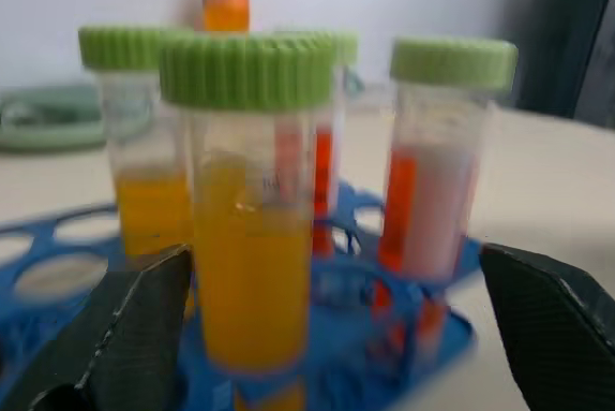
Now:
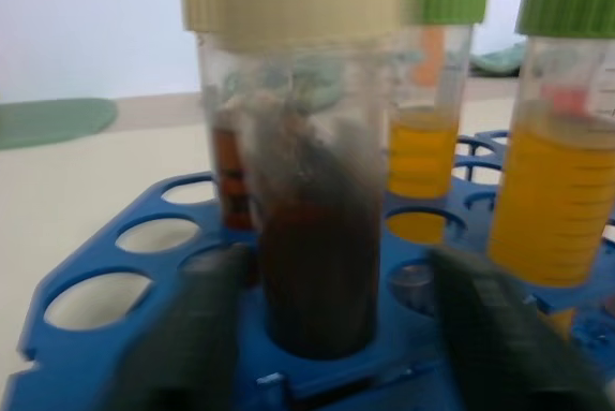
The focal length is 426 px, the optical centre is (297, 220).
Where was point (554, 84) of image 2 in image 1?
[214, 154]
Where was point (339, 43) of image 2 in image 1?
moved
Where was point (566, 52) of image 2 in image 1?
[214, 120]
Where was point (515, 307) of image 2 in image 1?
on the gripper
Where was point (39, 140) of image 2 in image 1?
out of view
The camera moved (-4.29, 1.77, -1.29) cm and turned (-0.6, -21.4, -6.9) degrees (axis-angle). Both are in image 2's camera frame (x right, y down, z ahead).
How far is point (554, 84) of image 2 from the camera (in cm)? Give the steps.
Same point in image 1: (214, 154)
Lens distortion: small
Corrected for the turn = (214, 154) rotated by (0.6, 21.4, 6.9) degrees = (384, 149)
Parallax in x = 384 - 554 = -170 px
Pixels from centre = 384 - 297 = 87 px
Depth = (focal length * move right - pixels from centre * move ahead) / parallax = (426 * (-4.29) - 87 * (-1.29)) / (-170) = (-1827.54 - (-112.23)) / (-170) = -1715.31 / (-170) = 10.1 cm
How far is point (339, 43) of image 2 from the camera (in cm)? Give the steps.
Same point in image 1: it moved, so can't triangulate
Depth: about 6.9 cm
